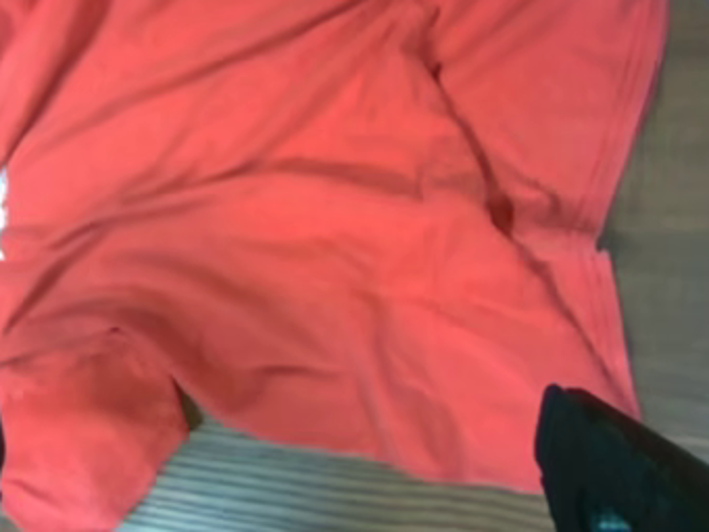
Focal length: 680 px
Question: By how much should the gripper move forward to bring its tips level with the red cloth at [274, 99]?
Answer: around 0.377 meters

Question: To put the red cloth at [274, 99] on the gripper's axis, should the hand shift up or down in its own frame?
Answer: down

